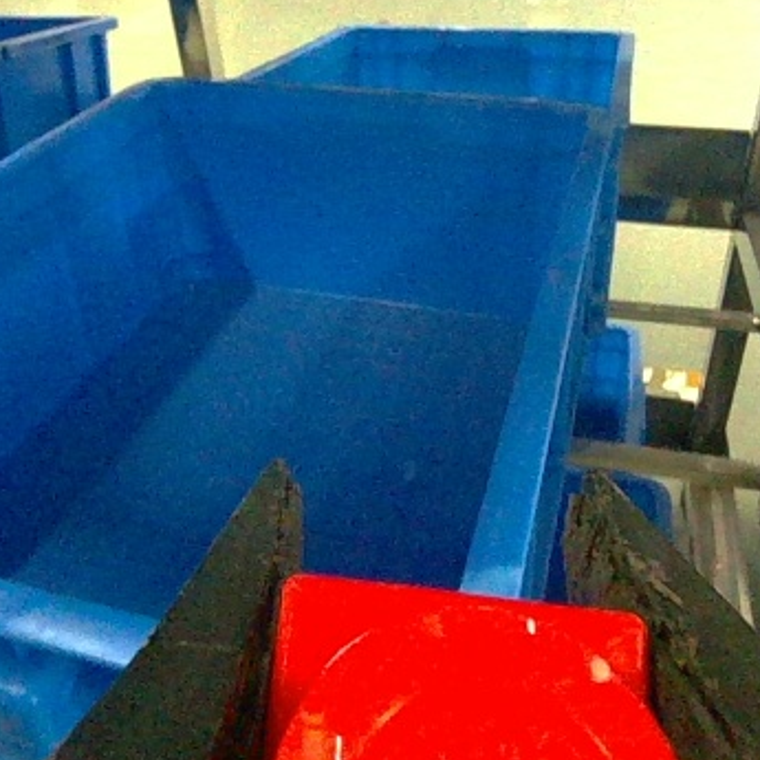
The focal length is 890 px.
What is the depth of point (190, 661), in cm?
6.7
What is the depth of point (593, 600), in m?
0.079
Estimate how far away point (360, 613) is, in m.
0.073
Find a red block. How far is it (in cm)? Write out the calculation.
Position in the image: (413, 690)
Edges: (274, 687), (646, 687)
Size in the image = 646 − 274 = 372 px
True size ≈ 2.9 cm
Depth = focal length × true size / size in the image = 890 × 2.9 / 372 = 6.9 cm
